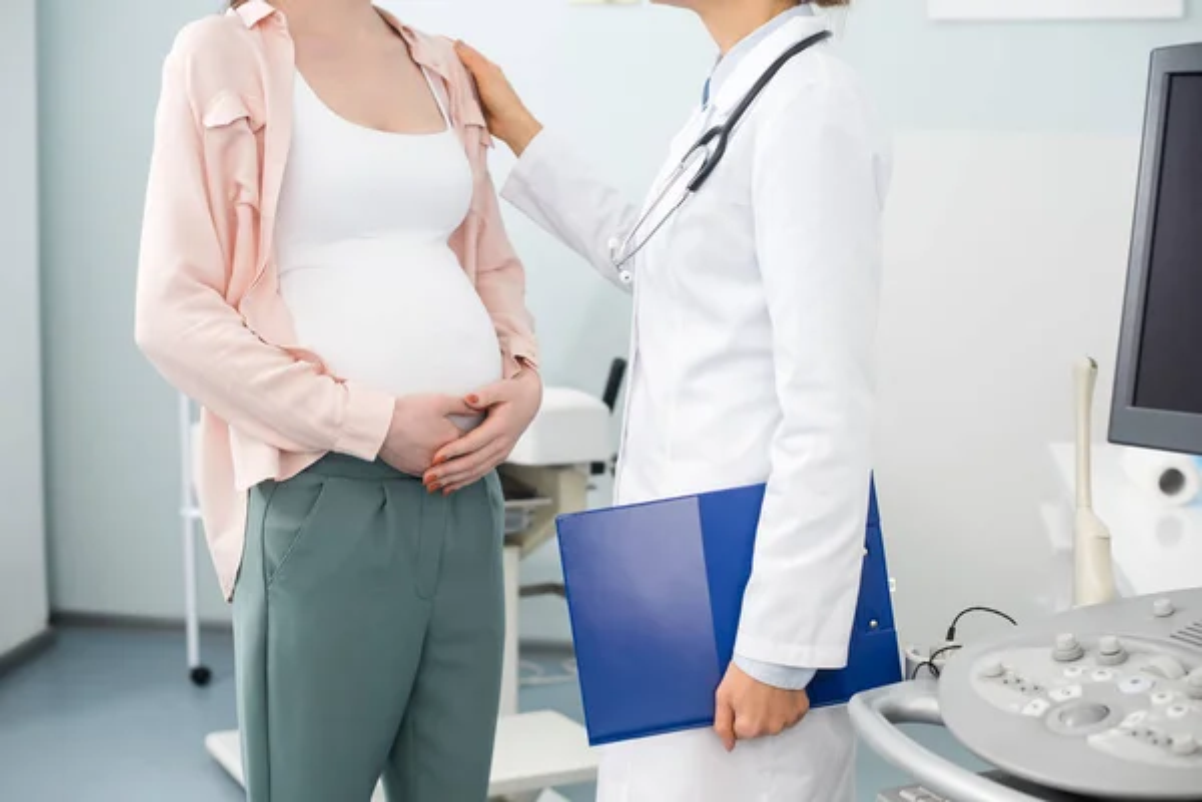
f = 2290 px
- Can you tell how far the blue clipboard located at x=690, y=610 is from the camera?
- Around 2.107 metres.
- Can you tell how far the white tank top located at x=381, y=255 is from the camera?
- Around 2.402 metres.
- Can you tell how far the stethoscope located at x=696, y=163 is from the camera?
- Around 2.180 metres.
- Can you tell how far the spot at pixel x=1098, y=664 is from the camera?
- Around 1.792 metres.
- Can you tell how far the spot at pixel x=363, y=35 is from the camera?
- Around 2.472 metres.
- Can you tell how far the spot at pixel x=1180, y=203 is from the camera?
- Around 2.027 metres.
